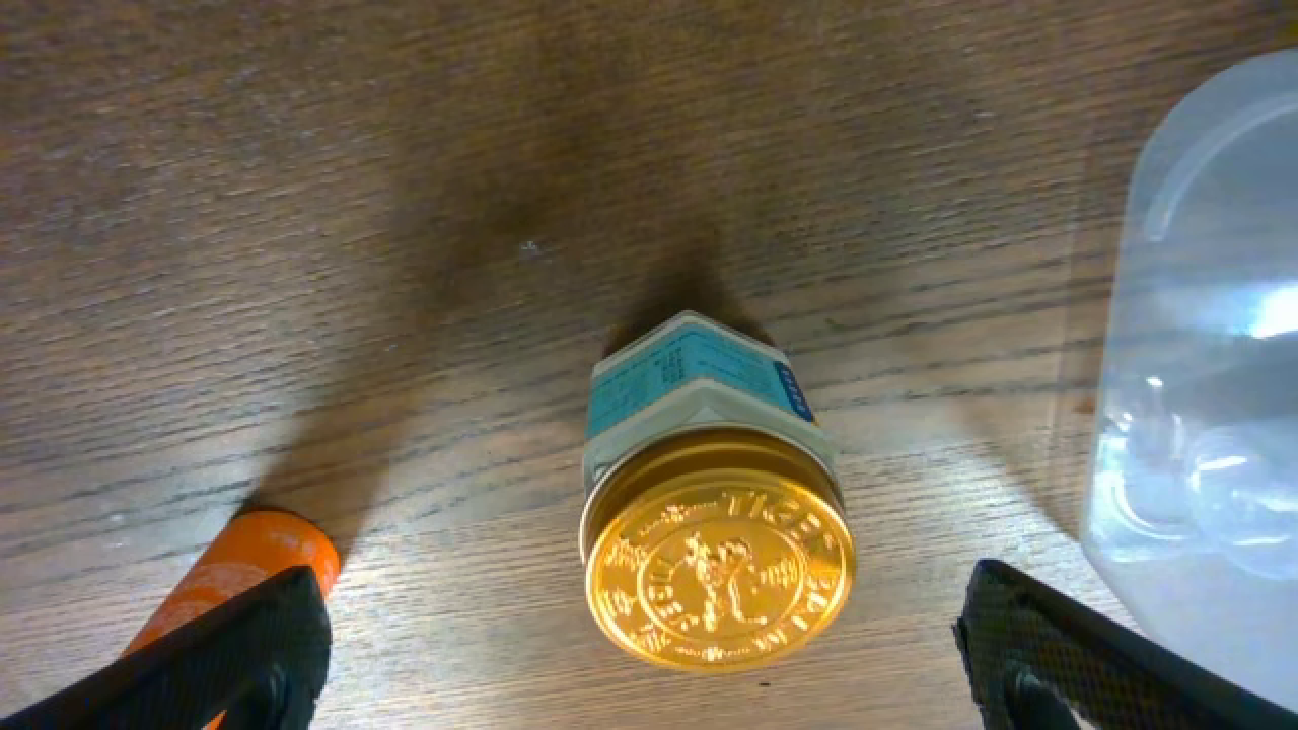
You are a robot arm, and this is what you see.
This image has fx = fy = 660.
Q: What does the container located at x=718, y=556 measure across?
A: 3.7cm
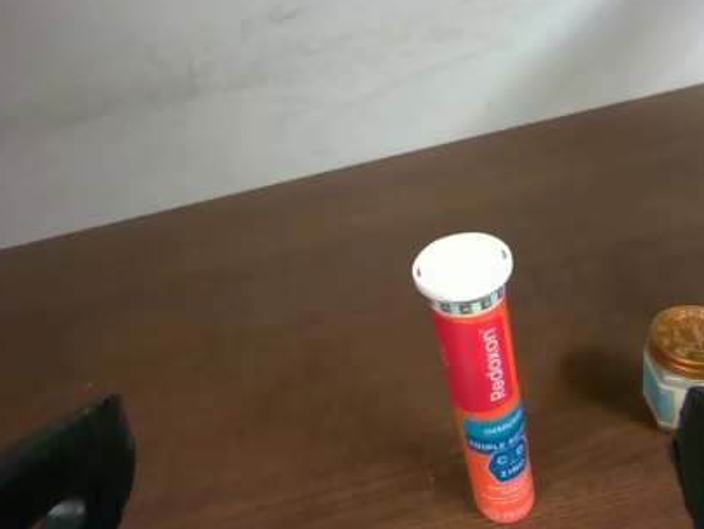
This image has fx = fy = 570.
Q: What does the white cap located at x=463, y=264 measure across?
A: 3.2cm
